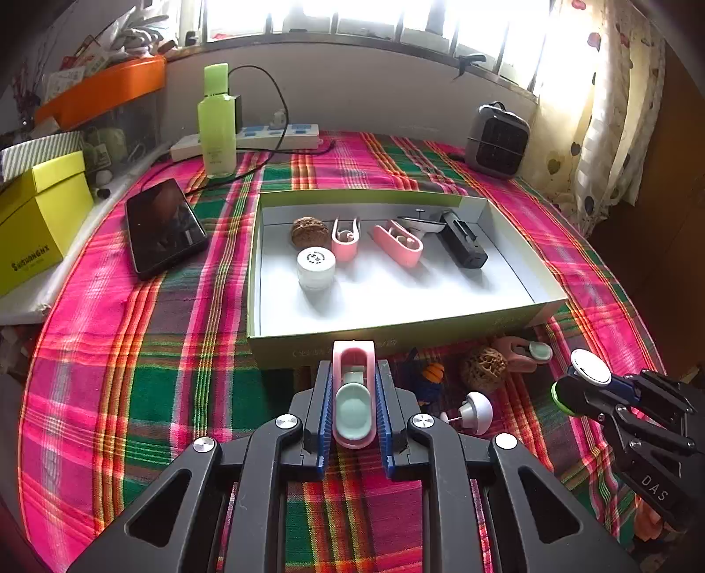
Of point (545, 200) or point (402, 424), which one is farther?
point (545, 200)

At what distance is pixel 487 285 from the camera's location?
222 mm

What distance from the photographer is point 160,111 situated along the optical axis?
1.225ft

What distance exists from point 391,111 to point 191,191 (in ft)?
1.573

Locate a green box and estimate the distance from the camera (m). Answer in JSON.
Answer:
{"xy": [506, 319], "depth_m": 0.168}

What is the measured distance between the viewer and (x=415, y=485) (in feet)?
0.390

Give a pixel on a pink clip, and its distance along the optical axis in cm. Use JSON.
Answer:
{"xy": [353, 389], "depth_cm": 10.9}

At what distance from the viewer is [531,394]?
0.159 meters

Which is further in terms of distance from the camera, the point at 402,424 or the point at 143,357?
the point at 143,357

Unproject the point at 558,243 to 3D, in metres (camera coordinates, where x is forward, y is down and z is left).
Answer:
(0.307, -0.082, -0.299)

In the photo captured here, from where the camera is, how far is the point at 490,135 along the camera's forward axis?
1.198 feet

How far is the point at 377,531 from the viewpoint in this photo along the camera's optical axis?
101 mm

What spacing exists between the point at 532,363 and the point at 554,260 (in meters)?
0.203

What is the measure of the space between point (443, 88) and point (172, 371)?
0.716m

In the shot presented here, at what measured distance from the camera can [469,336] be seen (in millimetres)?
170

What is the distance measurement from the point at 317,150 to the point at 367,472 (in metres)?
0.419

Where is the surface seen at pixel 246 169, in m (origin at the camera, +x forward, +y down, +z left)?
(0.319, -0.177, 0.145)

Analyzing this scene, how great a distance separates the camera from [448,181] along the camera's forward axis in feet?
1.179

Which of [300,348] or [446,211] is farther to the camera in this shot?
[446,211]
